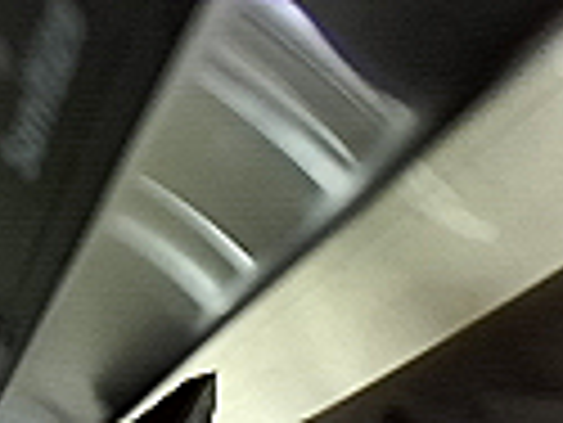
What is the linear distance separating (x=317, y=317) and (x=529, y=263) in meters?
0.469

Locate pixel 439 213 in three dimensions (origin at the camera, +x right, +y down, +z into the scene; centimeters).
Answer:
(29.6, 0.4, 76.4)

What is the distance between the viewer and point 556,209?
2.154 feet

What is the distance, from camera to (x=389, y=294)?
0.842 m

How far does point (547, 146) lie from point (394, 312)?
16.30 inches

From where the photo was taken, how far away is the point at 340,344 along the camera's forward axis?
36.75 inches

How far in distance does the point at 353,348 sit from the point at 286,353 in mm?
215

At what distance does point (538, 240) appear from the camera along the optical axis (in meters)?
0.673

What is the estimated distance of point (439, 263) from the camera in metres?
0.772

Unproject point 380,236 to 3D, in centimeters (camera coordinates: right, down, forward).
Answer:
(20.5, 5.2, 84.2)

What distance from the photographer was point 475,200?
723mm

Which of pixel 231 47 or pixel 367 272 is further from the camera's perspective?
pixel 367 272

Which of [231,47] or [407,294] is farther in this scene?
[407,294]

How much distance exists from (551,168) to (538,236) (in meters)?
0.112

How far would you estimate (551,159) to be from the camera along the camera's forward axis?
65.2 cm

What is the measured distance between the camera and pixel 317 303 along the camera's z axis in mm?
968

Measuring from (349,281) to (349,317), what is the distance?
83 millimetres

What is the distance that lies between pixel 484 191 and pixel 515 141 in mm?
95

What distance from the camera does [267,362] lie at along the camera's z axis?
3.626ft

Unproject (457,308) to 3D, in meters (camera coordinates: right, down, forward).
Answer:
(0.328, 0.181, 0.758)
